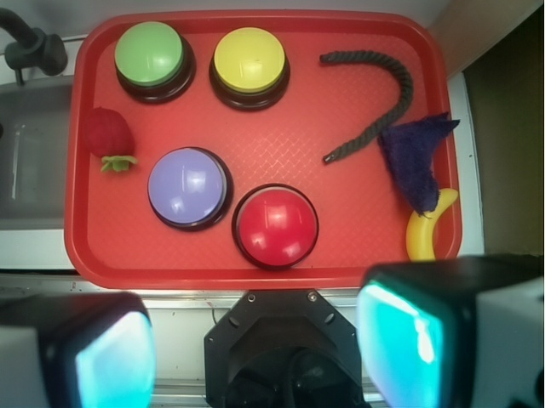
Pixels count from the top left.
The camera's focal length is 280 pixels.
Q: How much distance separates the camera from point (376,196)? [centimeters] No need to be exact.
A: 30 centimetres.
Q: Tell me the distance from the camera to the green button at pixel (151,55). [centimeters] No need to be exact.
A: 27 centimetres.
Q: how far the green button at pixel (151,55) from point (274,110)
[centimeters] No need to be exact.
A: 14 centimetres.
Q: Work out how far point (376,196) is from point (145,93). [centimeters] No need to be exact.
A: 27 centimetres.
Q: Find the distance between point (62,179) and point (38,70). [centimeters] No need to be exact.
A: 14 centimetres.
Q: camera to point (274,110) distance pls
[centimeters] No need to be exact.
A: 30 centimetres.
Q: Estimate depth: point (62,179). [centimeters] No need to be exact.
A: 31 centimetres.
